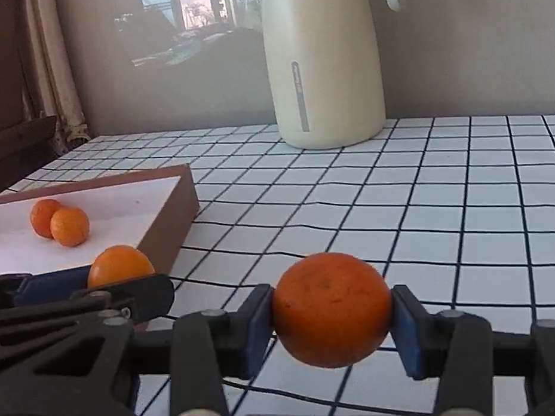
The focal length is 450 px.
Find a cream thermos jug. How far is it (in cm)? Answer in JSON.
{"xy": [315, 13], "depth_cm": 45.0}
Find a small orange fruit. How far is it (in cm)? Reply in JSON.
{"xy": [69, 224], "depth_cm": 35.6}
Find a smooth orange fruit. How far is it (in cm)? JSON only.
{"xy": [331, 307], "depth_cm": 12.4}
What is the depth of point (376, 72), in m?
0.50
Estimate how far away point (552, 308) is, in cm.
22.4
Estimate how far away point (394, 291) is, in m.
0.13
